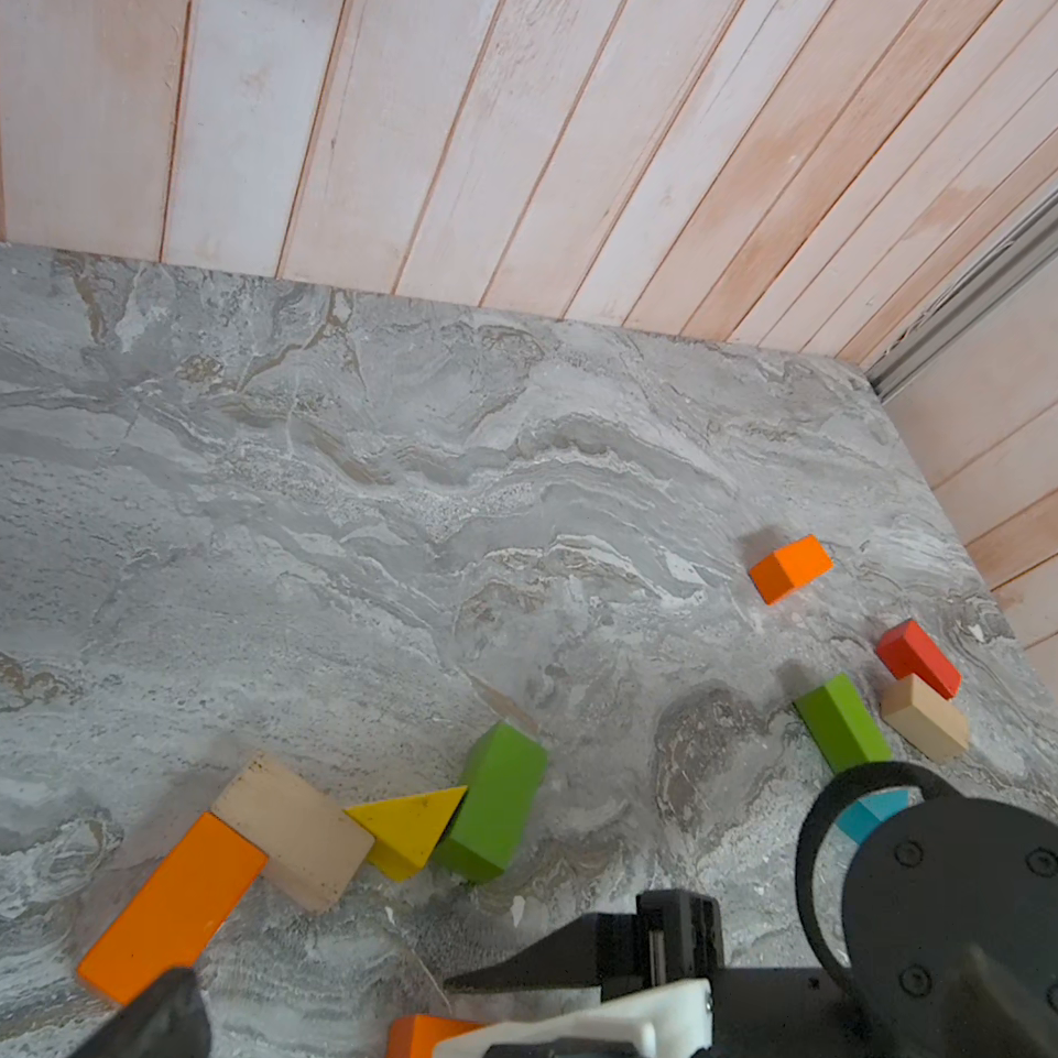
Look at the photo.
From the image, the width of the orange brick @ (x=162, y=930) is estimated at 1.2 inches.
